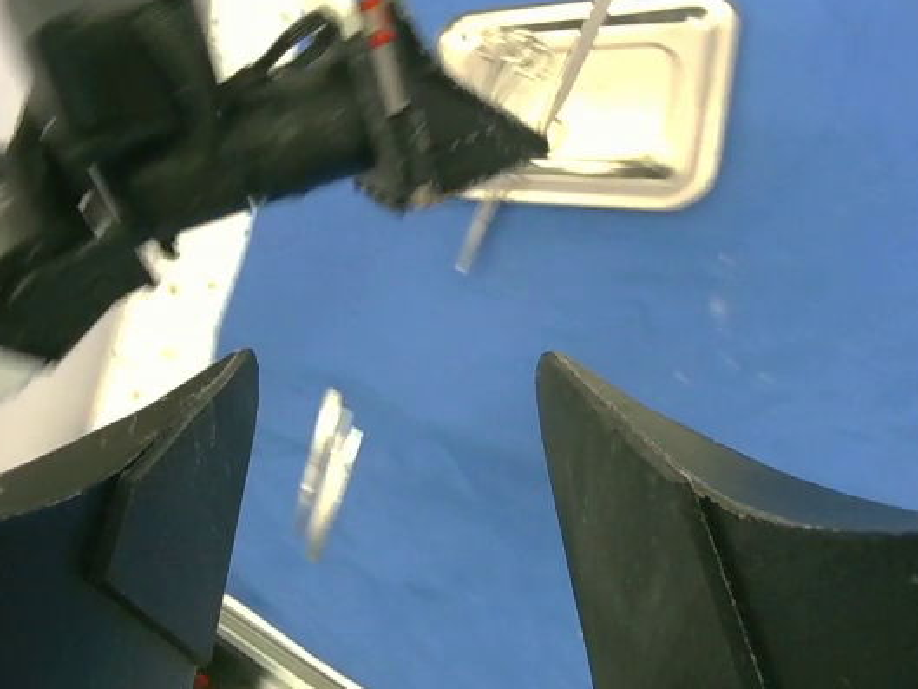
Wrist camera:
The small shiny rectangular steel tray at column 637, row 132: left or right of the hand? right
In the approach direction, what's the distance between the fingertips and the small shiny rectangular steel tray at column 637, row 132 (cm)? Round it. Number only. 32
